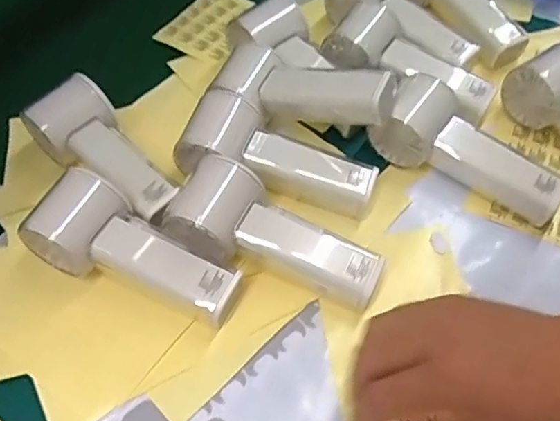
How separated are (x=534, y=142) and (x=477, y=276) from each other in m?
0.147

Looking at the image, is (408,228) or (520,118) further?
(520,118)

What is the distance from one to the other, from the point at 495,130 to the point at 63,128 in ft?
1.196

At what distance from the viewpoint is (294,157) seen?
0.416 metres

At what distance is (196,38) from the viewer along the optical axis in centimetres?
54.6

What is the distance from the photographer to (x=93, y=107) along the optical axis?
17.00 inches

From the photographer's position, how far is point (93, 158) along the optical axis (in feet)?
1.375

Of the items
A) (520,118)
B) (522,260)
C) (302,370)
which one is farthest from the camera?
(520,118)

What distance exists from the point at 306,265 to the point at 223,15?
1.033ft

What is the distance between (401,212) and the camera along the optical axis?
423 millimetres

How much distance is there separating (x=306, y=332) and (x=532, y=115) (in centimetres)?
27.1

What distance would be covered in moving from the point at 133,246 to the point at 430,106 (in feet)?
0.806

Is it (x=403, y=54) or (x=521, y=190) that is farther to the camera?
(x=403, y=54)

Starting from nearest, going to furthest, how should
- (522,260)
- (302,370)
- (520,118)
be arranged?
(302,370)
(522,260)
(520,118)

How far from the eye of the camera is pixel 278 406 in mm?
342

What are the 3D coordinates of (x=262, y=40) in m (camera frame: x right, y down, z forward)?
(-0.015, -0.147, 0.471)

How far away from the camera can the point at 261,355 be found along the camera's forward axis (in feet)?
1.180

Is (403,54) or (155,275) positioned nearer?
(155,275)

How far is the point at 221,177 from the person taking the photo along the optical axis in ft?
1.220

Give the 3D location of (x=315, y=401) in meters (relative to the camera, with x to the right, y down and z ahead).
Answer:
(0.022, 0.121, 0.344)

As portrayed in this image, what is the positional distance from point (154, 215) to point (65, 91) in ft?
0.431

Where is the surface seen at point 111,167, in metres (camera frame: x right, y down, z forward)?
(-0.129, -0.033, 0.414)

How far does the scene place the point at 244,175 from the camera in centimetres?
37.8
